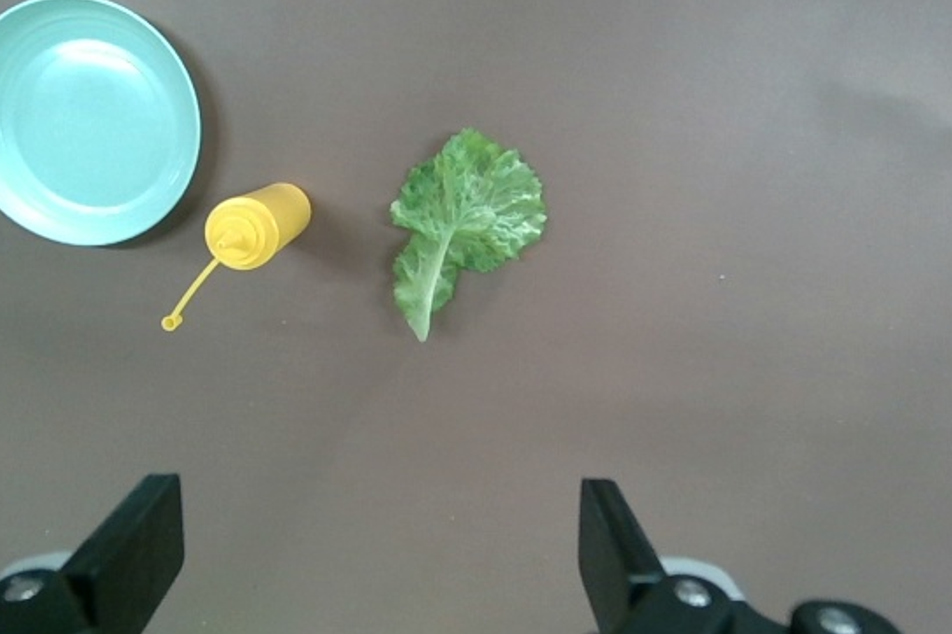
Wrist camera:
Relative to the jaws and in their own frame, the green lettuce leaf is 4.7 centimetres right, 4.8 centimetres up and 40.0 centimetres forward.
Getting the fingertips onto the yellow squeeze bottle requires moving 10.2 centimetres left, 4.2 centimetres up and 27.3 centimetres forward.
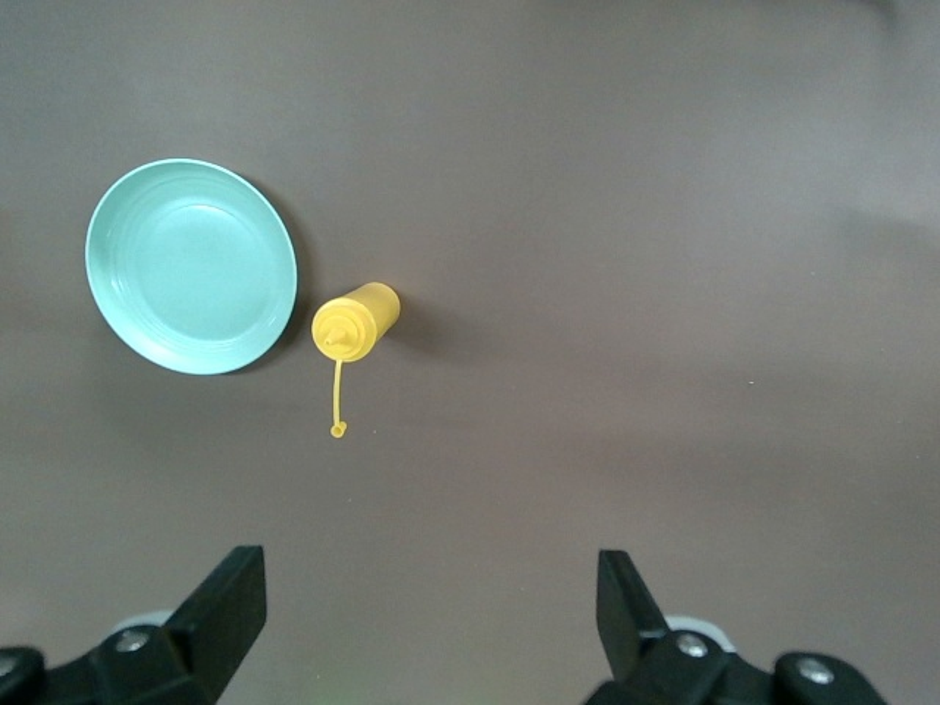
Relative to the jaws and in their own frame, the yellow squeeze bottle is 7.7 centimetres left, 5.1 centimetres up and 24.9 centimetres forward.
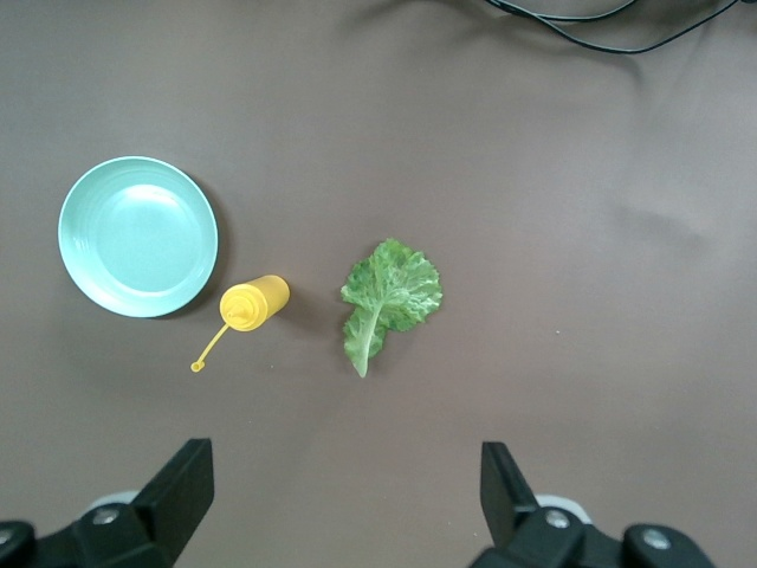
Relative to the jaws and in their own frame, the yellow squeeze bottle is 11.4 centimetres left, 1.0 centimetres up and 29.0 centimetres forward.
